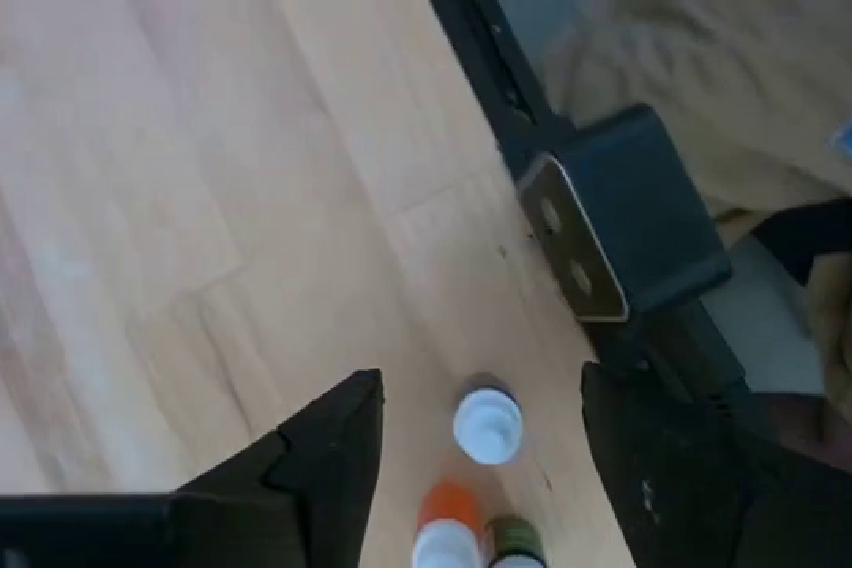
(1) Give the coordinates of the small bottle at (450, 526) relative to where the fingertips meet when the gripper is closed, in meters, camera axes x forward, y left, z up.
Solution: (0.025, 0.005, -0.043)
